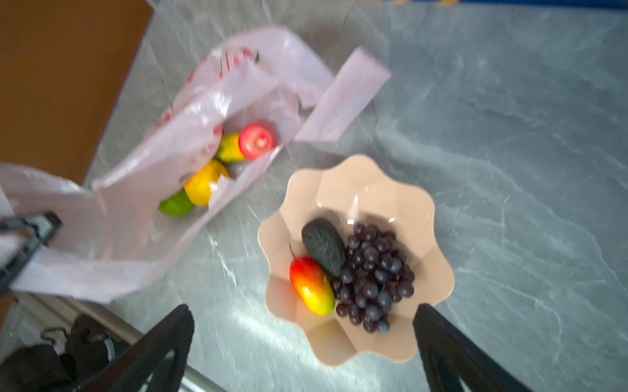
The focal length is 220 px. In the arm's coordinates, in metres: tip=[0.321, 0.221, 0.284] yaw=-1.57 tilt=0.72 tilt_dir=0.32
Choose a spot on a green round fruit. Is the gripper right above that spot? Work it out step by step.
Green round fruit: pixel (175, 203)
Going straight down, the gripper lands at: (346, 262)
Gap right in the image: about -0.288 m
Gap up in the image: about 0.088 m
Image right, in the arm's axes = (cos(yaw), sin(yaw)) = (cos(-1.57), sin(-1.57)) = (0.001, -1.000)
Image up, in the arm's axes = (-sin(yaw), cos(yaw)) = (1.000, 0.001)
Move = gap right * image right + gap up * image up = -0.288 * (0.001, -1.000) + 0.088 * (1.000, 0.001) = (0.088, 0.288) m
Target = tip + move = (0.321, 0.221) + (0.088, 0.288) = (0.409, 0.509) m
Distance to move = sqrt(0.088^2 + 0.288^2) = 0.301 m
Lined up (within 0.02 m)? 0.301 >= 0.02, so no
